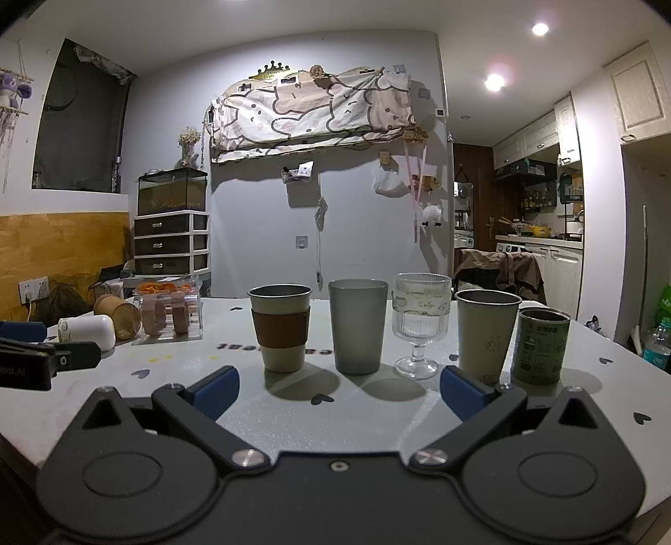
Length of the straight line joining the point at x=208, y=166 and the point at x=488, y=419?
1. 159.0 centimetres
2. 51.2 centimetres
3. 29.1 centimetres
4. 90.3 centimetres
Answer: 1
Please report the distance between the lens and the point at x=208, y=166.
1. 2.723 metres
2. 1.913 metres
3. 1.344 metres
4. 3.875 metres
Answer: 3
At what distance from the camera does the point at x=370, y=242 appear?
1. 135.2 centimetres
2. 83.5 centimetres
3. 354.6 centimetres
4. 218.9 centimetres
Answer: 1
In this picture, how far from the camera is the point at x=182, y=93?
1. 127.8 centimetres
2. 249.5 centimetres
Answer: 1
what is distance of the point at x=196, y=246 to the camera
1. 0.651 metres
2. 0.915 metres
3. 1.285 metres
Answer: 3
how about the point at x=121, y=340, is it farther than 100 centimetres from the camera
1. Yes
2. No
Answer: 2
